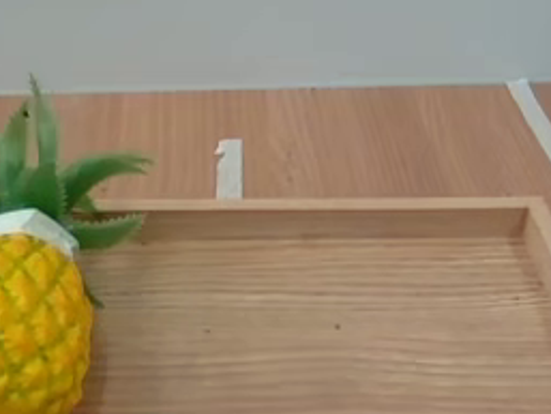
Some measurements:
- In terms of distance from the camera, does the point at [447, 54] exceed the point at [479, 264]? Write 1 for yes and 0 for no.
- 1
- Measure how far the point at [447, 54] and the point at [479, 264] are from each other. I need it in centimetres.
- about 18.2 centimeters
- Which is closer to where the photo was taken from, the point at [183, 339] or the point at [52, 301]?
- the point at [52, 301]
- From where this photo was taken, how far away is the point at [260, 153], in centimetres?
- about 42.9 centimeters
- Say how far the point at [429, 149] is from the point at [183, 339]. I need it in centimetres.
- about 18.8 centimeters
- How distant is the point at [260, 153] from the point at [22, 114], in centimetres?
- about 15.6 centimeters
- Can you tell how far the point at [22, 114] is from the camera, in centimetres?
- about 29.7 centimeters
